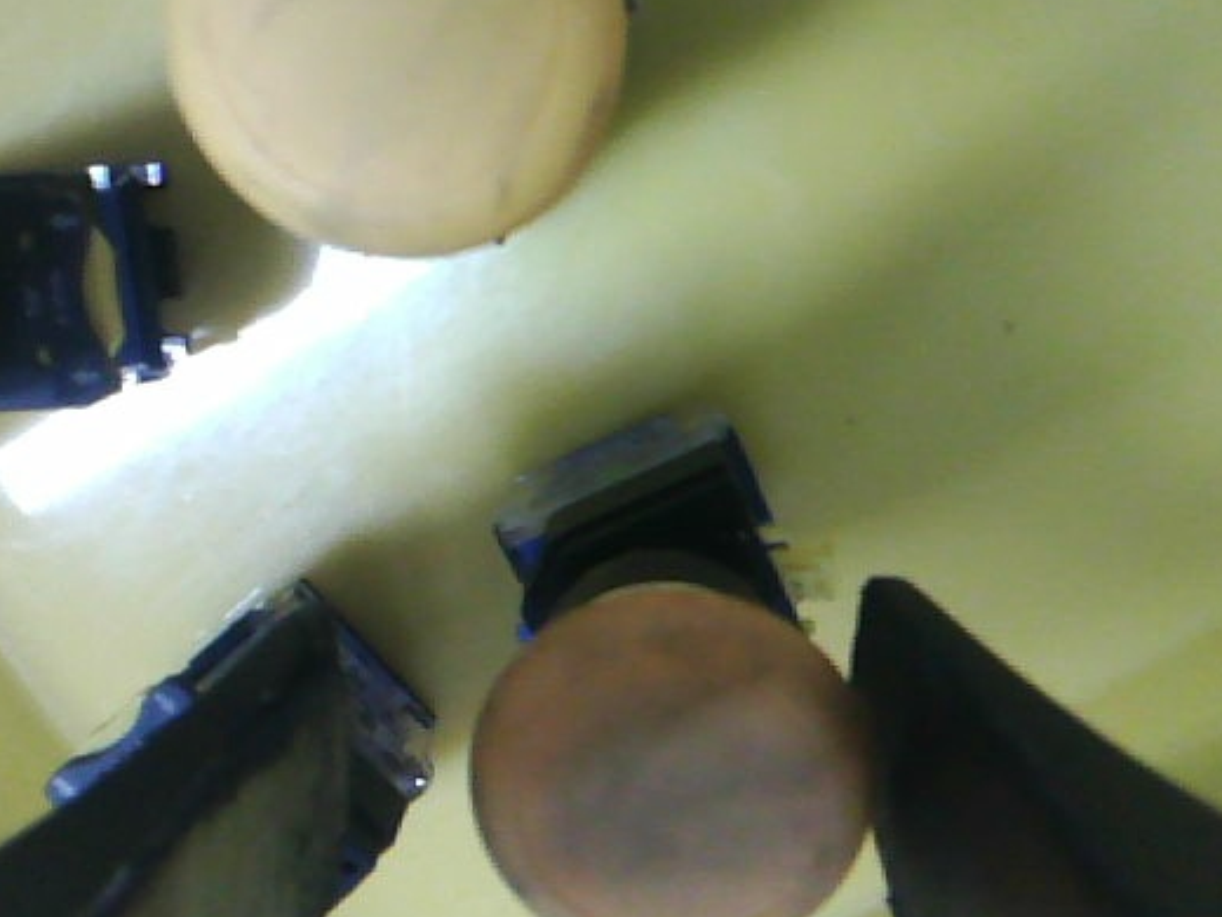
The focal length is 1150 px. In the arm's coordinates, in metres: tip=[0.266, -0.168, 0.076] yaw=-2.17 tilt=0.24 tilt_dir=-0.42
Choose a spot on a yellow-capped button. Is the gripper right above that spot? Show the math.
Yellow-capped button: at (666, 760)
Spot straight below the gripper: (615, 685)
Offset right in the image ≈ 0.004 m
Offset up in the image ≈ -0.001 m
Image right, in the arm's axes = (cos(yaw), sin(yaw)) = (cos(-2.17), sin(-2.17)) = (-0.564, -0.826)
Image up, in the arm's axes = (-sin(yaw), cos(yaw)) = (0.826, -0.564)
Move = offset right × image right + offset up × image up = 0.004 × (-0.564, -0.826) + (-0.001) × (0.826, -0.564) = (-0.003, -0.003) m
New position = tip + move = (0.266, -0.168) + (-0.003, -0.003) = (0.263, -0.171) m
Length of the move = √((-0.003)² + (-0.003)²) = 0.004 m
Lined up (within 0.02 m)? 0.004 < 0.02, so yes
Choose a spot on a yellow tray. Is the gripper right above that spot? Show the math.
Yellow tray: at (1065, 184)
Spot straight below the gripper: (615, 685)
Offset right in the image ≈ 0.064 m
Offset up in the image ≈ 0.050 m
Image right, in the arm's axes = (cos(yaw), sin(yaw)) = (cos(-2.17), sin(-2.17)) = (-0.564, -0.826)
Image up, in the arm's axes = (-sin(yaw), cos(yaw)) = (0.826, -0.564)
Move = offset right × image right + offset up × image up = 0.064 × (-0.564, -0.826) + 0.050 × (0.826, -0.564) = (0.005, -0.081) m
New position = tip + move = (0.266, -0.168) + (0.005, -0.081) = (0.271, -0.249) m
Length of the move = √(0.005² + (-0.081)²) = 0.081 m
Lined up (within 0.02 m)? 0.081 ≥ 0.02, so no
